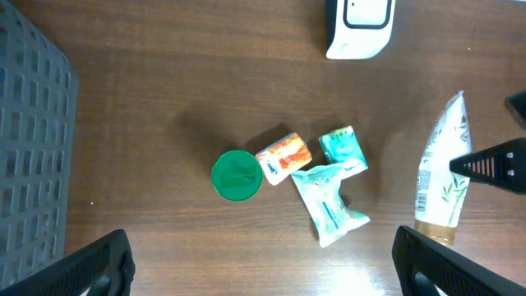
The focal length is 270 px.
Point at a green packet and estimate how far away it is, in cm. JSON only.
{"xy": [318, 181], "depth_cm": 40.0}
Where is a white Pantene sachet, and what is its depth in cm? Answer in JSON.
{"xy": [440, 184], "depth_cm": 36.6}
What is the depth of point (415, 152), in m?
0.467
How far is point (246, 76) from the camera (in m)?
0.432
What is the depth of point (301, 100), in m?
0.443
